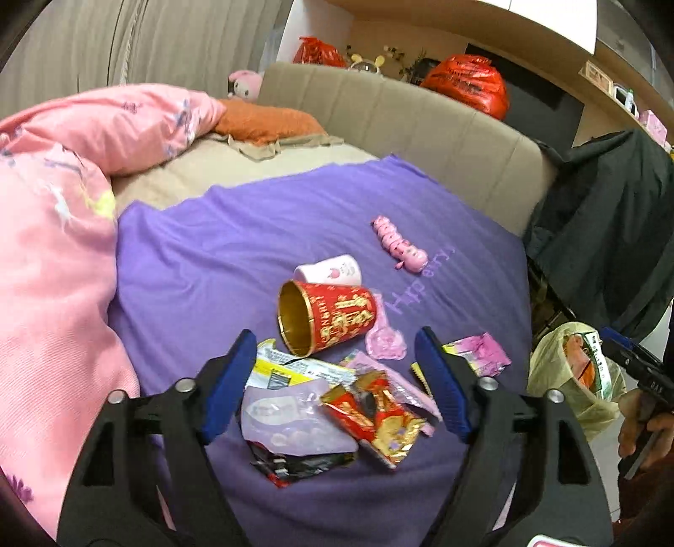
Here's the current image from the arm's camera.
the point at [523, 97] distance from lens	83 cm
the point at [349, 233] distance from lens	43 cm
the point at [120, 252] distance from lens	26 cm
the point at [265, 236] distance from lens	37 cm
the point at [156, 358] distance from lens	18 cm
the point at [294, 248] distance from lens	36 cm
